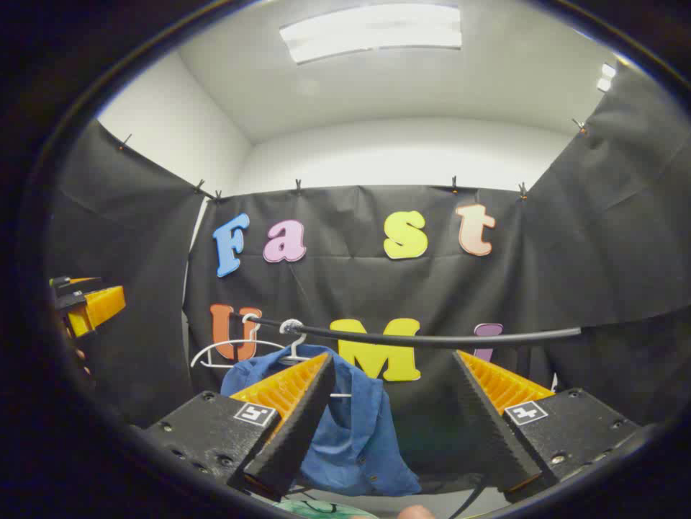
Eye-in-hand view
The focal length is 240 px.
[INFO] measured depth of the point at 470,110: 163.7 cm.
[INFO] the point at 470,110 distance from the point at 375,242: 207.1 cm.
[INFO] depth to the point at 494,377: 8.7 cm.
